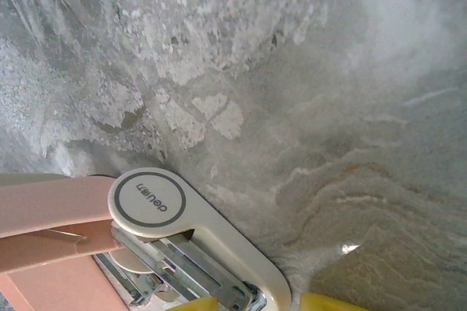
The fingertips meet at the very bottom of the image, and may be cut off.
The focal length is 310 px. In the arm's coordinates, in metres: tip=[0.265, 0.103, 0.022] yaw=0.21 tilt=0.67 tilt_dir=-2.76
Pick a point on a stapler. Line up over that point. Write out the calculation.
Stapler: pixel (216, 239)
Spot straight below the gripper: (263, 305)
Gap right in the picture ≈ -0.017 m
Gap up in the picture ≈ 0.017 m
Picture right, in the arm's axes = (cos(yaw), sin(yaw)) = (cos(0.21), sin(0.21)) = (0.978, 0.208)
Picture up, in the arm's axes = (-sin(yaw), cos(yaw)) = (-0.208, 0.978)
Move = gap right · picture right + gap up · picture up = -0.017 · (0.978, 0.208) + 0.017 · (-0.208, 0.978) = (-0.020, 0.013) m
Goal = tip + move = (0.265, 0.103) + (-0.020, 0.013) = (0.245, 0.116) m
Distance to move = √((-0.020)² + 0.013²) = 0.024 m
Already lined up (within 0.02 m)? 0.024 ≥ 0.02, so no
